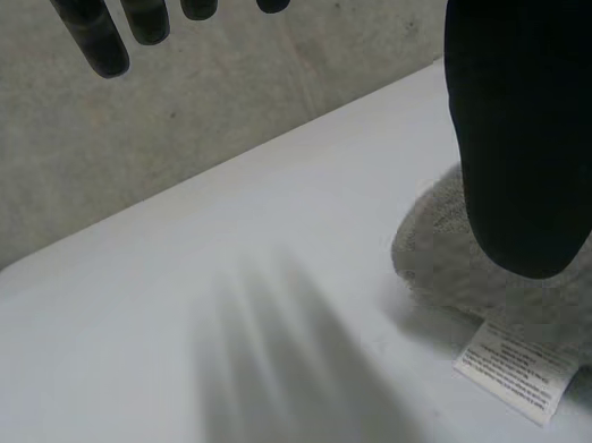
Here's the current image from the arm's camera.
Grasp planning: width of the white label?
4.2 centimeters
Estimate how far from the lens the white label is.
18.8 centimeters
